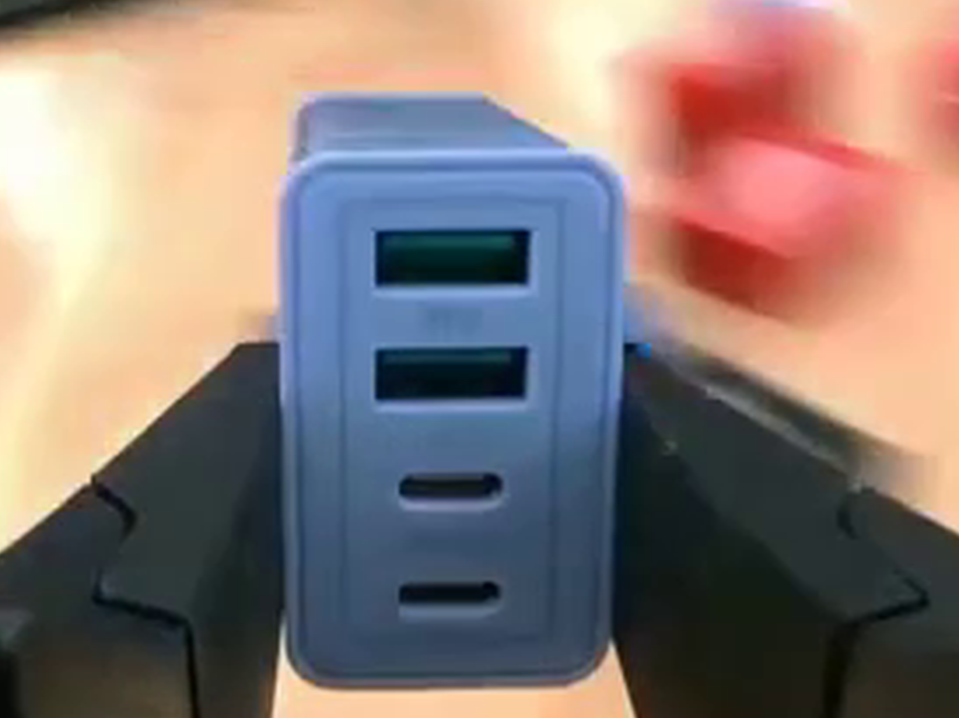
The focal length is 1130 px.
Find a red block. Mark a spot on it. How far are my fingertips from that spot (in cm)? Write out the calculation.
Where the fingertips would meet: at (428, 392), depth ≈ 10.9 cm
Red block: at (778, 211), depth ≈ 32.8 cm
Forward = object depth - fingertip depth = 32.8 - 10.9 = 21.9 cm
Right of the fingertips ≈ 12.3 cm
Down from the fingertips ≈ -1.5 cm
Distance = √(forward² + right² + down²) = √(21.9² + 12.3² + (-1.5)²) = 25.2 cm
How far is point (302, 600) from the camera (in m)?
0.091
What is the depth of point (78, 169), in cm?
53.2
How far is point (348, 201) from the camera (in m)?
0.086
